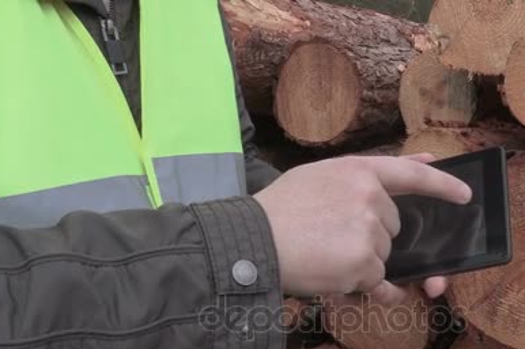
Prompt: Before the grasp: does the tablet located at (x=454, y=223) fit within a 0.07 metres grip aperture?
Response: no

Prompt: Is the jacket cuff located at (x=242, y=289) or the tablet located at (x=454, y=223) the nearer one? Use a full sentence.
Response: In the depth comparison of the jacket cuff located at (x=242, y=289) and the tablet located at (x=454, y=223), the closer one is the jacket cuff.

